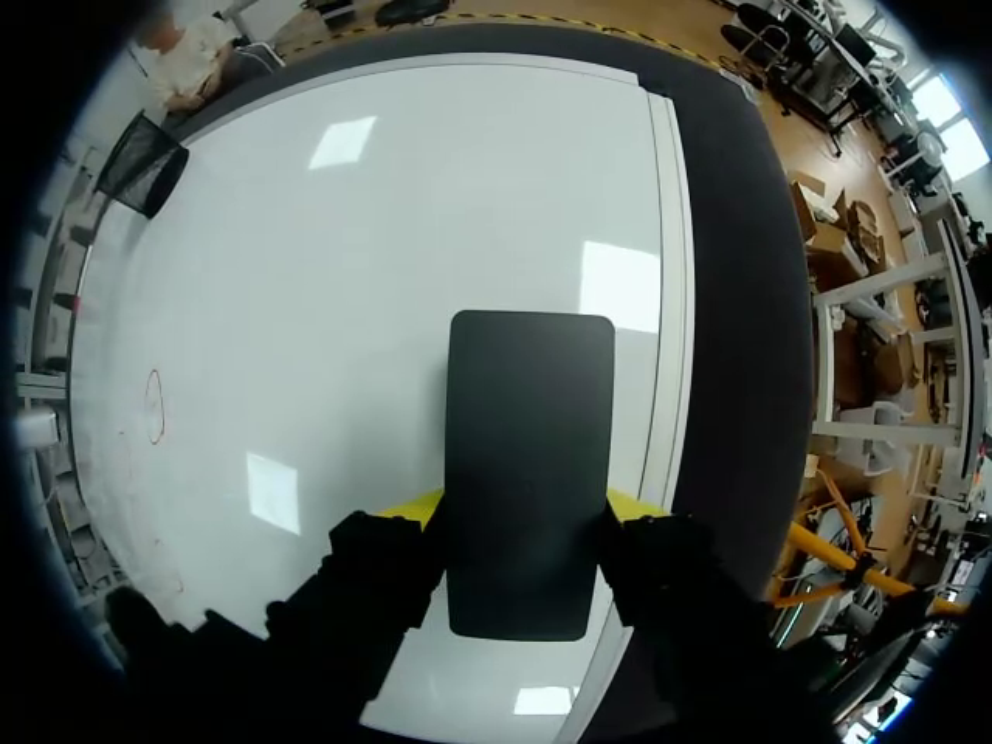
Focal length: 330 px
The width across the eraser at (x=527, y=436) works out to 4.6 centimeters.
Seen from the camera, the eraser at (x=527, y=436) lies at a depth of 8.8 centimeters.
